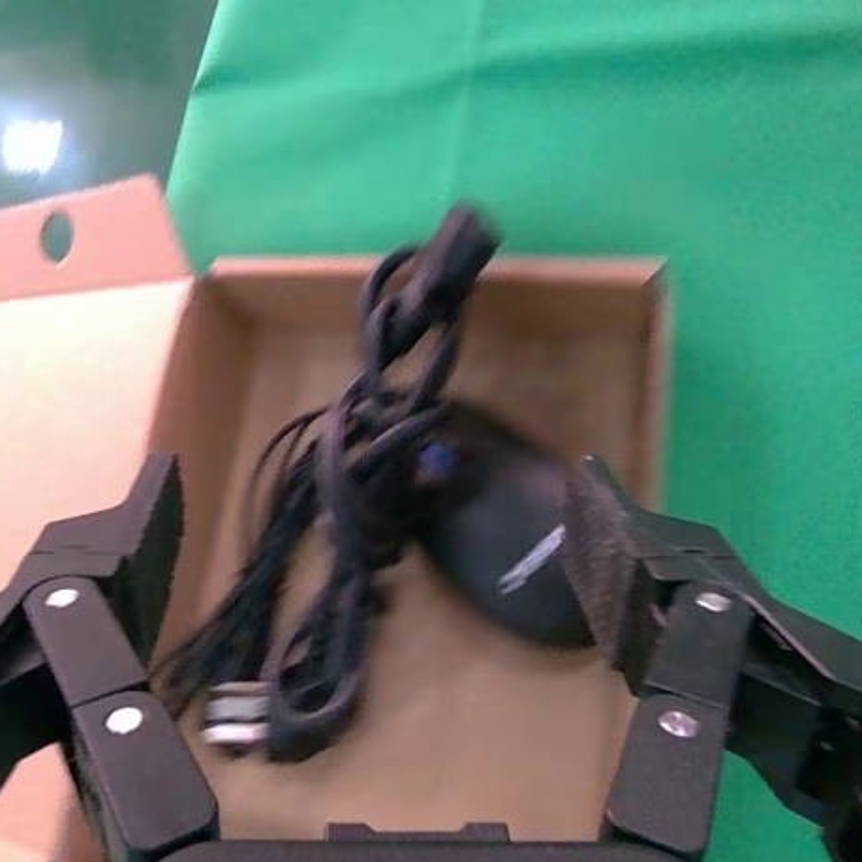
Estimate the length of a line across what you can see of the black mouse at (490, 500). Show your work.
True size ~ 8.1 cm
Endpoints: (478, 410), (509, 630)
Size in pixels = sqrt((509 - 478)**2 + (630 - 410)**2) = 222 px
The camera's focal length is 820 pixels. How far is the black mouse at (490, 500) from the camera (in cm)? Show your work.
Distance = focal length * true size / size in pixels = 820 * 8.1 / 222 = 29.9 cm
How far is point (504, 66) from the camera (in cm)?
37.7
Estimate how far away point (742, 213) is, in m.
0.321
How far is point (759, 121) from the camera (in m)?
0.331
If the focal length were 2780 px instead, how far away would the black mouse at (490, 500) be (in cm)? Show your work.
Distance = focal length * true size / size in pixels = 2780 * 8.1 / 222 = 101.4 cm
